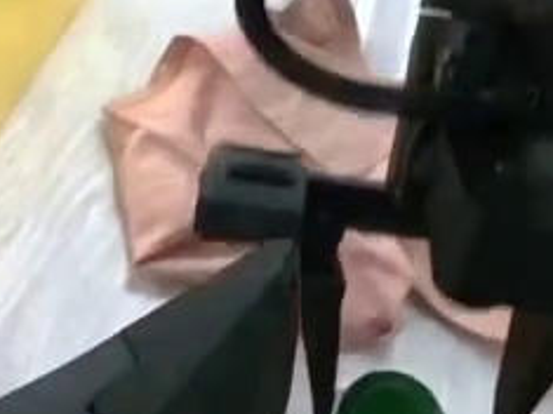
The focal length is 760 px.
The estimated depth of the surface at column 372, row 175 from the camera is 47.7 cm.
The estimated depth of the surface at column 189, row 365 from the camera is 7.1 cm.
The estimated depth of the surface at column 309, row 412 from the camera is 40.9 cm.
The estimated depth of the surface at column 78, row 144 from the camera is 47.7 cm.
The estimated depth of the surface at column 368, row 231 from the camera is 27.1 cm.
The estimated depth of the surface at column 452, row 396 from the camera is 43.1 cm.
